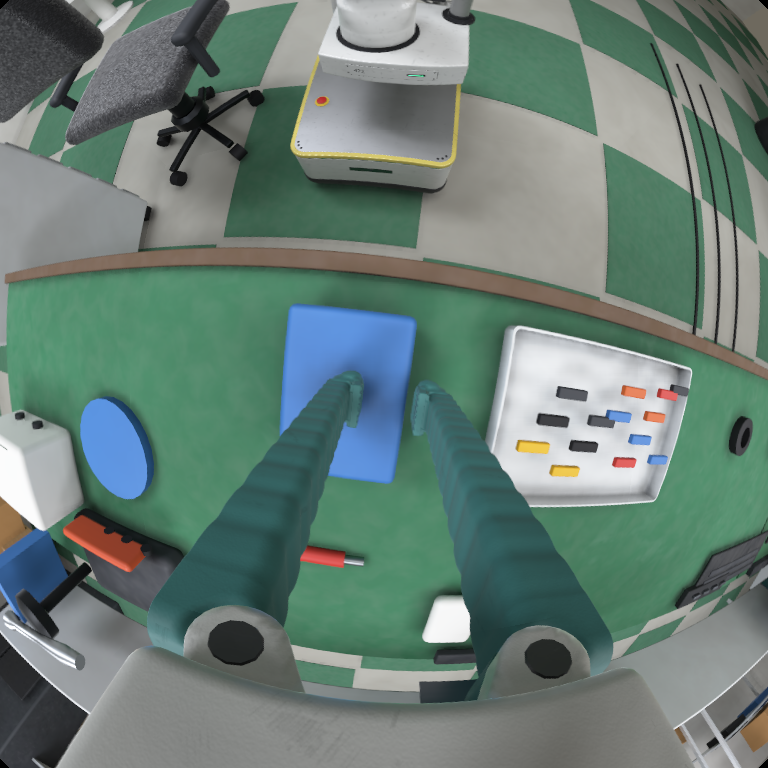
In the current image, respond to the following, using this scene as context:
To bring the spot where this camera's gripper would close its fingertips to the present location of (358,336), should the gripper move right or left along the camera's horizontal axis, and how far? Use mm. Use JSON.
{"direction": "left", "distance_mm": 28}

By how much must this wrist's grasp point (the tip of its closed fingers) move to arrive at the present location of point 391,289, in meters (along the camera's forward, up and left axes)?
(0.085, 0.133, -0.006)

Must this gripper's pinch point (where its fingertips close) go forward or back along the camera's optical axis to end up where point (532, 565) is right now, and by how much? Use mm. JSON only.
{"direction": "back", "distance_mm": 234}

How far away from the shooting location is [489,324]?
0.393 m

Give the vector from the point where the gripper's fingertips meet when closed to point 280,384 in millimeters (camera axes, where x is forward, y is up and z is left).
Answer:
(108, 16, 140)

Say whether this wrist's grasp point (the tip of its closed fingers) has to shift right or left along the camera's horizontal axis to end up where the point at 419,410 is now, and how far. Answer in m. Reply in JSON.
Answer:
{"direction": "right", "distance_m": 0.026}

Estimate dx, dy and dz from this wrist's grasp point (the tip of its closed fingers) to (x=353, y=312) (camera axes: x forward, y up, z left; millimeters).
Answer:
(4, 86, 33)

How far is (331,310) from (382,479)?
18.3 centimetres

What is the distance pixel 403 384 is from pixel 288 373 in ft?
0.381

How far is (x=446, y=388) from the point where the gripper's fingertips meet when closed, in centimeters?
13.1

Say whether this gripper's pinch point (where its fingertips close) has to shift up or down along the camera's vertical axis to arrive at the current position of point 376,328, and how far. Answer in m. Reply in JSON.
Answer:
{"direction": "up", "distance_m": 0.070}

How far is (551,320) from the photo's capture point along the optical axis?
15.34 inches

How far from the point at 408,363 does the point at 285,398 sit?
0.130 metres

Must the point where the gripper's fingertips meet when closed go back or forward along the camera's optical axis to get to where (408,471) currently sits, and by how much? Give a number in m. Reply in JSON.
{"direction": "forward", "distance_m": 0.127}

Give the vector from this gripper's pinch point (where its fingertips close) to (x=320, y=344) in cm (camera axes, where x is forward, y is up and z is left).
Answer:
(0.9, 5.5, 6.6)

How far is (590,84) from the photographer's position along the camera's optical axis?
0.903 metres

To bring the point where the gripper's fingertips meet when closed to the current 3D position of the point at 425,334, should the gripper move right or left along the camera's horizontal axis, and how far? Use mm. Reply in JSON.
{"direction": "right", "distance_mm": 48}

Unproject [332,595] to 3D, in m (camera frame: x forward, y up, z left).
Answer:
(0.477, -0.369, 0.090)

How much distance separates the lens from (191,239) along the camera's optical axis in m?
1.104

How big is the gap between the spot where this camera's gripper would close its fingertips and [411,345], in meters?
0.060
